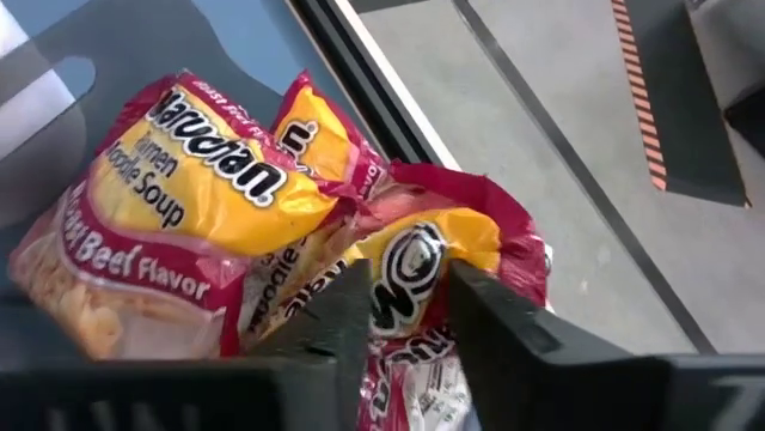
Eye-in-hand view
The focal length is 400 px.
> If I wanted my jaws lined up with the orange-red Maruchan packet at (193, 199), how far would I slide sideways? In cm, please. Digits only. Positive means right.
-6.3
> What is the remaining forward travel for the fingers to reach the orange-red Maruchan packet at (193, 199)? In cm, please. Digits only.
0.9
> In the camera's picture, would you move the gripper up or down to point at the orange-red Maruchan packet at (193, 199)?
up
